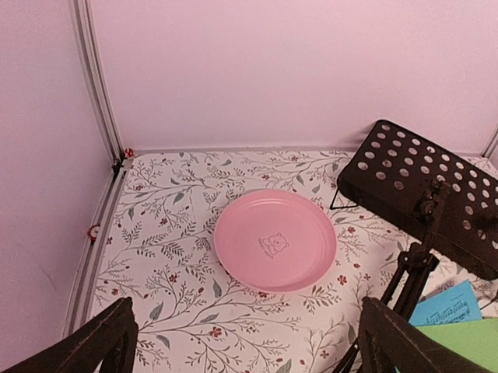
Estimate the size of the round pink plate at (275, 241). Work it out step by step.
Physical size ≈ 20.1 cm
Opposite edges: (214, 241), (336, 241)
Size in the image = 336 - 214 = 122 px
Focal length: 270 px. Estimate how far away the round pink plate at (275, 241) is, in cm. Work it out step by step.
Depth = focal length × physical size / size in the image = 270 × 20.1 / 122 = 44.5 cm
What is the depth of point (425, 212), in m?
0.366
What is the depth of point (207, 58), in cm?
47.6
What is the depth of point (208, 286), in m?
0.373
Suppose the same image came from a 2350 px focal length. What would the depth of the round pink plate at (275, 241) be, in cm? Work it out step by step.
Depth = focal length × physical size / size in the image = 2350 × 20.1 / 122 = 387.2 cm
